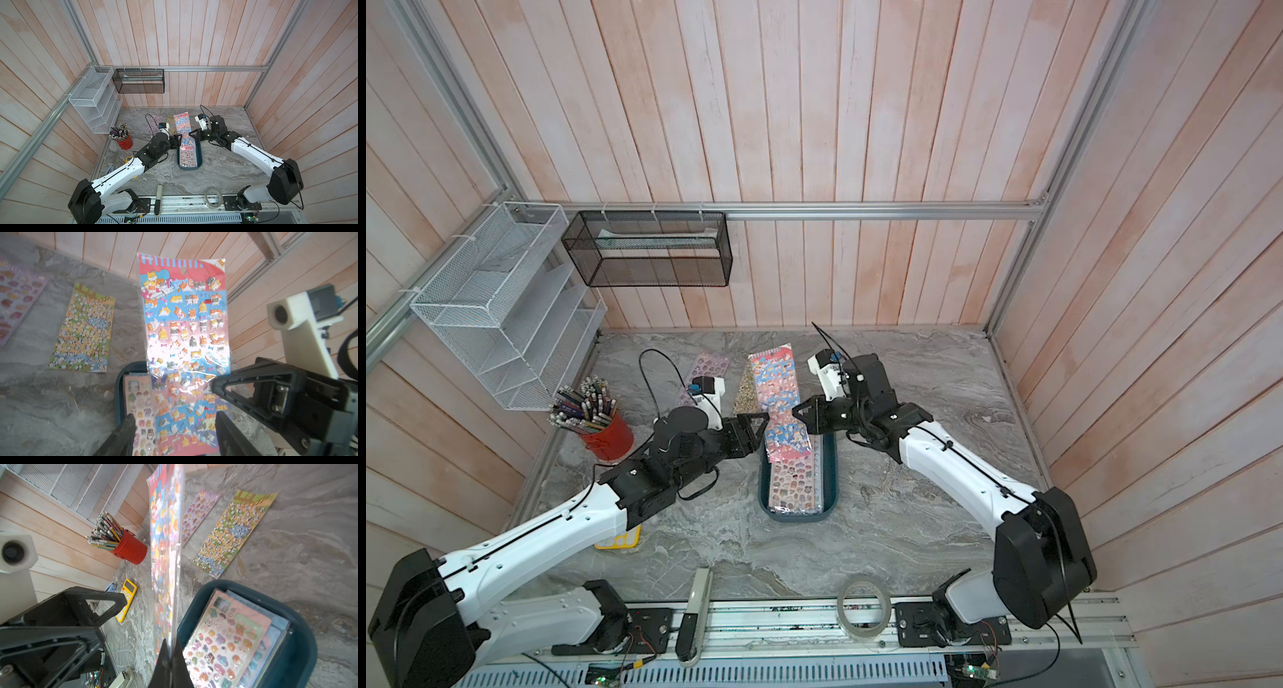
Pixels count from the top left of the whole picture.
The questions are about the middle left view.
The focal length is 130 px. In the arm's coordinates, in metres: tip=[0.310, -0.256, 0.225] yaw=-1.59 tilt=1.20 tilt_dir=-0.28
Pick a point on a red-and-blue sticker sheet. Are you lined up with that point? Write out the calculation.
Red-and-blue sticker sheet: pixel (186, 340)
Going straight down, the gripper lands at: (112, 436)
Error right in the image ≈ 0.007 m
Error up in the image ≈ 0.068 m
Image right, in the arm's axes = (cos(yaw), sin(yaw)) = (cos(-1.59), sin(-1.59)) = (-0.019, -1.000)
Image up, in the arm's axes = (-sin(yaw), cos(yaw)) = (1.000, -0.019)
Move = error right * image right + error up * image up = 0.007 * (-0.019, -1.000) + 0.068 * (1.000, -0.019) = (0.068, -0.008) m
Goal = tip + move = (0.310, -0.256) + (0.068, -0.008) = (0.378, -0.264) m
Length of the move = sqrt(0.068^2 + (-0.008)^2) = 0.068 m
Lined up (within 0.02 m)? 0.068 >= 0.02, so no
